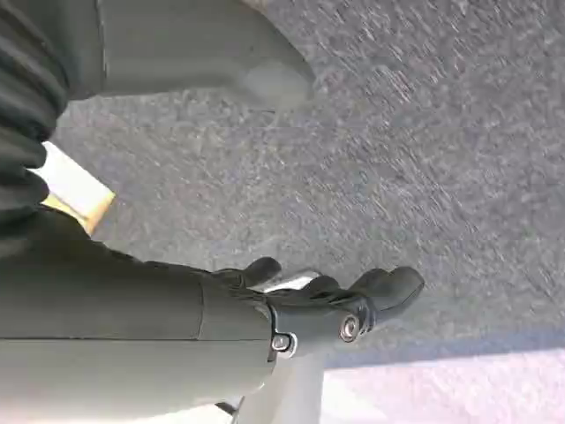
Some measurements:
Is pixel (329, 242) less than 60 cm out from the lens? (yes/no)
no
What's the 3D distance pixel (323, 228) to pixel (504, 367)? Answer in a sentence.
From pixel (323, 228) to pixel (504, 367) it is 730 mm.
